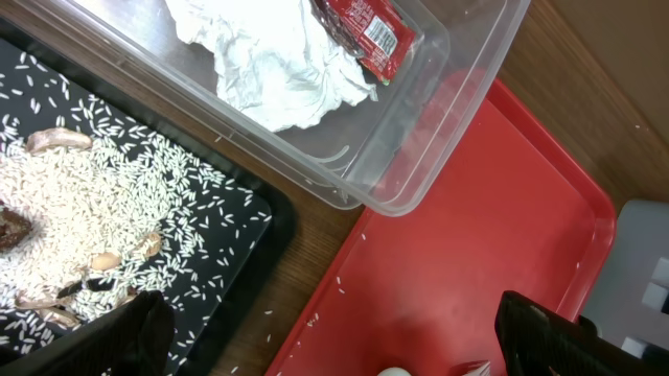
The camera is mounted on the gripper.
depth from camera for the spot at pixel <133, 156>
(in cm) 22.9 centimetres.
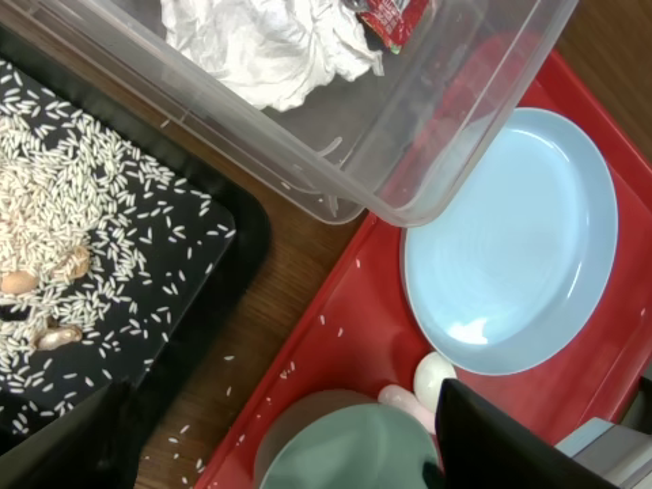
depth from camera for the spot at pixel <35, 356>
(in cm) 21.9 centimetres.
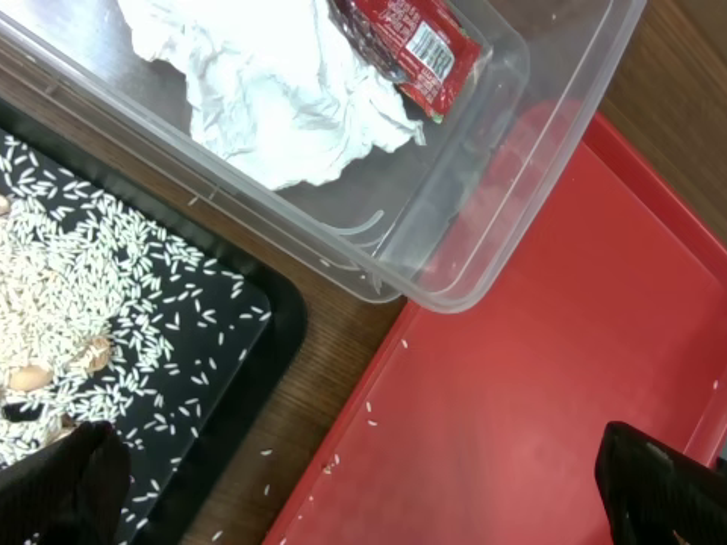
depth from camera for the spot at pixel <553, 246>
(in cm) 33.1 centimetres.
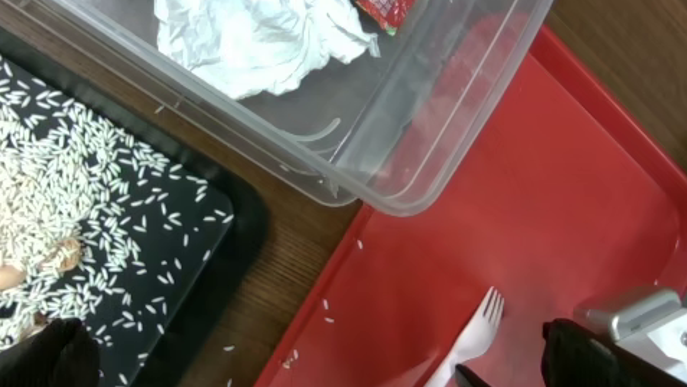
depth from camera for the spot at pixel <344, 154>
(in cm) 28.5 centimetres.
